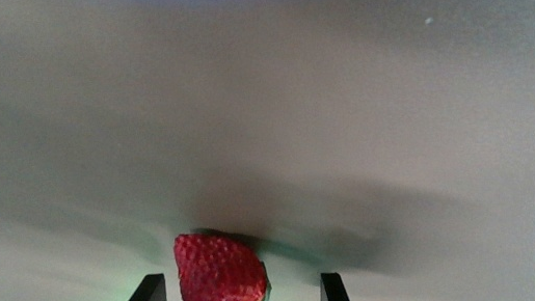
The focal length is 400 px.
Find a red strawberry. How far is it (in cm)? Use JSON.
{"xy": [223, 283], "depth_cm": 13.5}
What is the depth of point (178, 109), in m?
0.112
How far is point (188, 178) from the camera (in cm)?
13.2
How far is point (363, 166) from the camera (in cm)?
11.5
